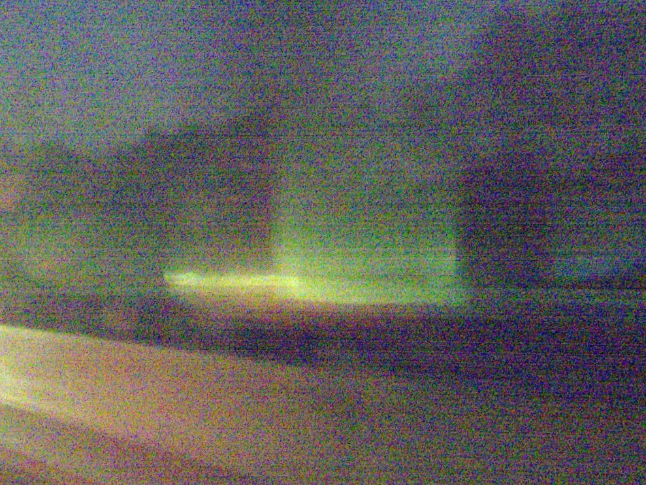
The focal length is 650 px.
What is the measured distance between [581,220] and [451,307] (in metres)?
6.18

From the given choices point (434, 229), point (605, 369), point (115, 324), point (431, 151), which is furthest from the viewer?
point (431, 151)

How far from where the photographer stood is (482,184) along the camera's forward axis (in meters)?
29.3

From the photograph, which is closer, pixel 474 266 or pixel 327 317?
pixel 327 317

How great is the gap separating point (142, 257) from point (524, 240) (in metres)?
24.0

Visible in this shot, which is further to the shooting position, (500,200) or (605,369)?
(500,200)

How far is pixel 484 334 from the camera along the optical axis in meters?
5.00

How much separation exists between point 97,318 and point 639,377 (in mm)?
5793

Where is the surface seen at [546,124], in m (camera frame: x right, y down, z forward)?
(9.72, -5.05, 29.97)

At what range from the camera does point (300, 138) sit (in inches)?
183

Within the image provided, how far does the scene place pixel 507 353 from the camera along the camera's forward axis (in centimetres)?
482

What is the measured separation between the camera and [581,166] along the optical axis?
104 ft

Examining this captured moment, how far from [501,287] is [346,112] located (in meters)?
22.9

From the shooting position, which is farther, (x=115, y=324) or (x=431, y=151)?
(x=431, y=151)

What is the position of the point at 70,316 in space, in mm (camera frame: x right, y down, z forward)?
(-3226, 911, 8039)

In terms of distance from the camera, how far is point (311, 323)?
456 centimetres

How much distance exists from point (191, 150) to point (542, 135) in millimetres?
23312

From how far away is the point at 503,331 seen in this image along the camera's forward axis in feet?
16.1

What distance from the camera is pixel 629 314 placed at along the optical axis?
4522mm

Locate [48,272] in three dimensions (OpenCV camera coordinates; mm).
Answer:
(-21318, 2286, 48722)

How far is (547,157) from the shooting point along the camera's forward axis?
30718mm

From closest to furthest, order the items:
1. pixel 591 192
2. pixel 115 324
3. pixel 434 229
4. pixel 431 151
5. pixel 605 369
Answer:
pixel 605 369 < pixel 115 324 < pixel 591 192 < pixel 434 229 < pixel 431 151

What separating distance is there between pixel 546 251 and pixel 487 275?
2531 millimetres
